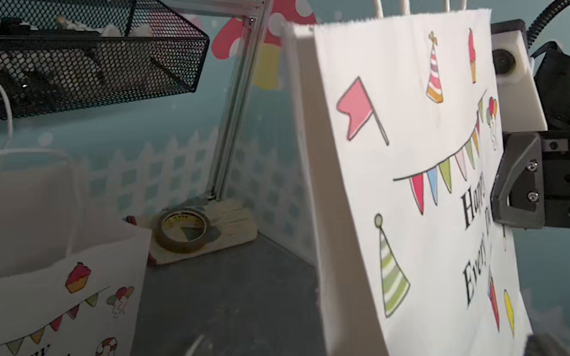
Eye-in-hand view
For the surface at (x=352, y=125) versus the surface at (x=215, y=126), the deeper object is the surface at (x=215, y=126).
In this image, the depth of the surface at (x=103, y=331) is roughly 439 millimetres.
The surface at (x=5, y=324) lies at roughly 358 millimetres from the camera.
The range from the camera to the surface at (x=416, y=159) is 120 millimetres.
The direct distance between the surface at (x=416, y=159) and the surface at (x=537, y=270) works out to 720 millimetres.
The surface at (x=502, y=5) sits 602 millimetres from the camera.
A string stretched from the surface at (x=5, y=324) to the surface at (x=103, y=331) would measure 95 millimetres.
The distance between the camera and the surface at (x=537, y=270) comes out to 682 millimetres.
